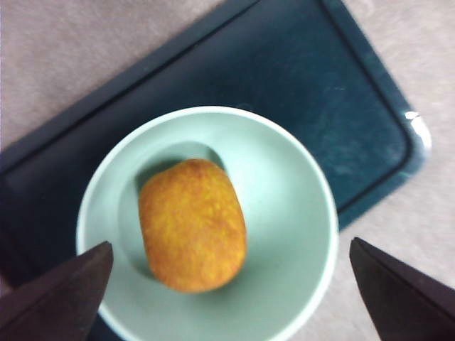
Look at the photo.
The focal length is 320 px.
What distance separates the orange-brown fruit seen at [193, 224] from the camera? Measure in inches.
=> The distance between the lens and the orange-brown fruit seen at [193, 224] is 6.3 in.
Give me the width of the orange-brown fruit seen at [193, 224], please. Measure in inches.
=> The physical width of the orange-brown fruit seen at [193, 224] comes out to 2.1 in.
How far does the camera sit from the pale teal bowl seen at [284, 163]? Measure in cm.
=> Along the camera's viewing axis, the pale teal bowl seen at [284, 163] is 17.8 cm out.
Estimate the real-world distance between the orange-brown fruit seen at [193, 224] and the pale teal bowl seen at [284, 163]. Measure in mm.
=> Straight-line distance, the orange-brown fruit seen at [193, 224] to the pale teal bowl seen at [284, 163]: 60 mm.
